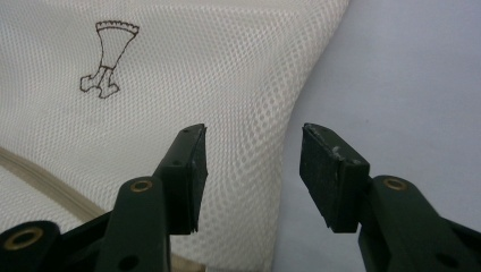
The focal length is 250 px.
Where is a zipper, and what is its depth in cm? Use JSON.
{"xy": [31, 172], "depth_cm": 19.9}
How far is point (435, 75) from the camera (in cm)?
16.0
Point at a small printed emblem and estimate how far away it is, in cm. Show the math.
Position in the image: (117, 32)
Edge pixels: (97, 90), (119, 21)
Size in the image = √((119 − 97)² + (90 − 21)²) = 72 px
Actual size ≈ 6.5 cm
Depth = focal length × actual size / size in the image = 250 × 6.5 / 72 = 22.6 cm
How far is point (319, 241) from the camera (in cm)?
14.3
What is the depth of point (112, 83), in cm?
21.9
